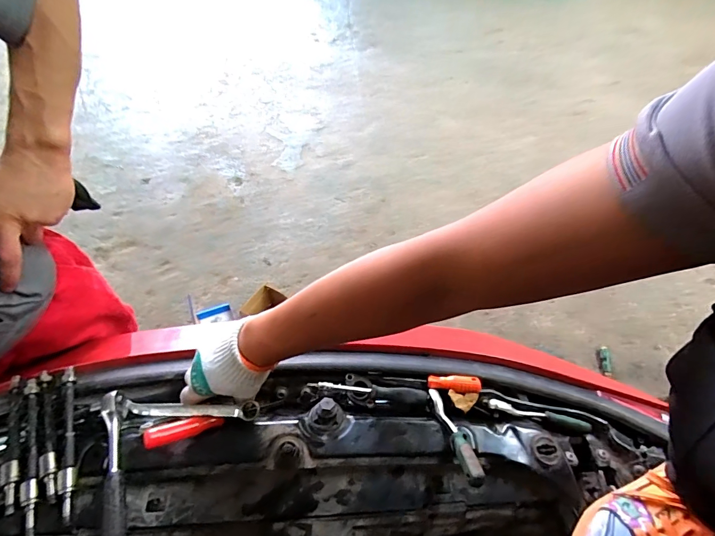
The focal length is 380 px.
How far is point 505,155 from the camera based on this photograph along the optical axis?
1.87 meters

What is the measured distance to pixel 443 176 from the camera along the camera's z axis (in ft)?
5.92

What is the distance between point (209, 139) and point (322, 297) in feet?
5.45

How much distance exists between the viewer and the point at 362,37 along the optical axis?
215.0cm

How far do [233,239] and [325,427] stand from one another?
1.15 meters

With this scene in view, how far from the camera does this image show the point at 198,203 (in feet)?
5.22

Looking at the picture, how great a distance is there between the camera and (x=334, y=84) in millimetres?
1970

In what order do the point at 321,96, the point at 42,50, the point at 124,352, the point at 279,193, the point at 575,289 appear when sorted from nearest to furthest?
the point at 575,289 → the point at 42,50 → the point at 124,352 → the point at 279,193 → the point at 321,96

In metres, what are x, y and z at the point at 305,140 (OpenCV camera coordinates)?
(-0.249, -0.604, 1.802)

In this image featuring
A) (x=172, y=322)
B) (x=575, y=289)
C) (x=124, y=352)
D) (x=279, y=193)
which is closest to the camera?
(x=575, y=289)

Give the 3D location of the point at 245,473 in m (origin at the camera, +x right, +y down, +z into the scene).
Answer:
(-0.144, 0.265, 0.489)

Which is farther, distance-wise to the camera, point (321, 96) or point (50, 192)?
point (321, 96)

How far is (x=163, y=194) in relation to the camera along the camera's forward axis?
161.4 cm

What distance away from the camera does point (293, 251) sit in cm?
152.7

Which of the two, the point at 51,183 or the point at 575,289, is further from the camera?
the point at 51,183

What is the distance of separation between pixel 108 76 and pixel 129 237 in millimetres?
1010

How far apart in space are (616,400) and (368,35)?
2.21m

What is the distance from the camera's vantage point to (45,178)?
0.46 metres

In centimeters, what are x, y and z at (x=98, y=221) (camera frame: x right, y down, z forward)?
(-100.0, -18.0, 147.0)

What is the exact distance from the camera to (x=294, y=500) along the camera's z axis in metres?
0.48

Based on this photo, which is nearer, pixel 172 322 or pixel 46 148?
pixel 46 148

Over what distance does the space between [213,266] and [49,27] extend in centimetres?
109.3

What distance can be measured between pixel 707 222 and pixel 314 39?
2335mm
